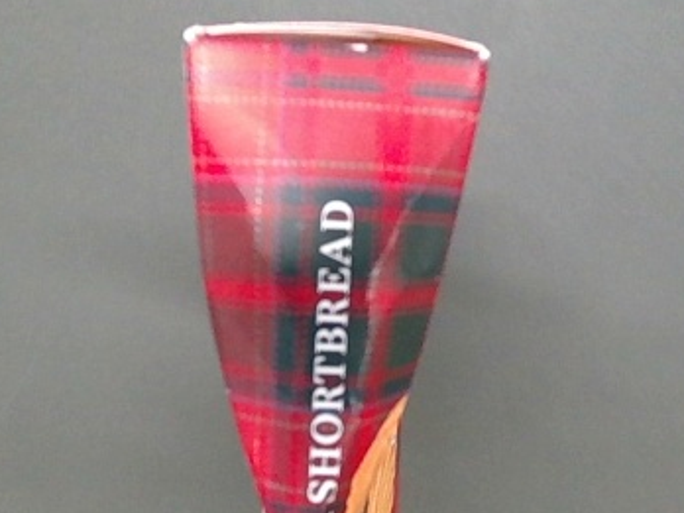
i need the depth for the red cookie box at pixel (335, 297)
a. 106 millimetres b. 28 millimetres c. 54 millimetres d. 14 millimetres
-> a.
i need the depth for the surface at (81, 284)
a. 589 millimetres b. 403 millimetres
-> b.
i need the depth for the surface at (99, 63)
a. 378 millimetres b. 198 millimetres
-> a.
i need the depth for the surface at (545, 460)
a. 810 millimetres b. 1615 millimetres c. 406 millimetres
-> c.
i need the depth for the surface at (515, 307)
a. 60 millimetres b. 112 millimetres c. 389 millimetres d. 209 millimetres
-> c.
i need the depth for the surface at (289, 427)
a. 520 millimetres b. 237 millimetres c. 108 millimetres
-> c.
